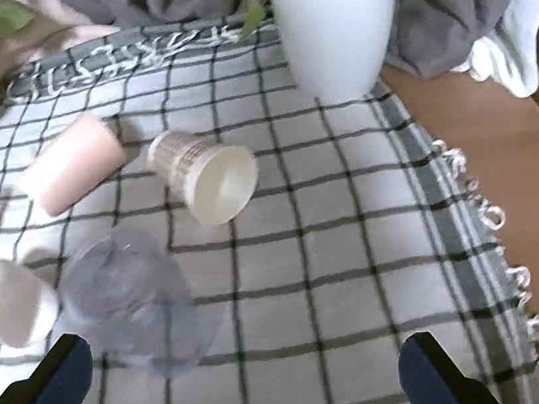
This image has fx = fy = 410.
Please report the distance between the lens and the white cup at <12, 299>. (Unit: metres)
Roughly 0.295 metres.
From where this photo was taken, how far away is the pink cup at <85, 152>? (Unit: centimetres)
39.5 centimetres or so.
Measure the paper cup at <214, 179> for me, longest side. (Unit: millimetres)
around 97 millimetres
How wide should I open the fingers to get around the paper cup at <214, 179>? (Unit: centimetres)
6.1 centimetres
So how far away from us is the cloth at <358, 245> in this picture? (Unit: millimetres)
I'd estimate 345 millimetres.
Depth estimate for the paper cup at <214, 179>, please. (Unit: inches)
About 13.9 inches from the camera.
